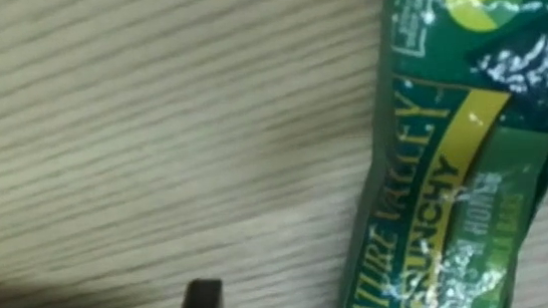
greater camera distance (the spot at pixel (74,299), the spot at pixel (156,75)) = spot at pixel (74,299)
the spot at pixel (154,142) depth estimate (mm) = 189
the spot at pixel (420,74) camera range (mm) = 143
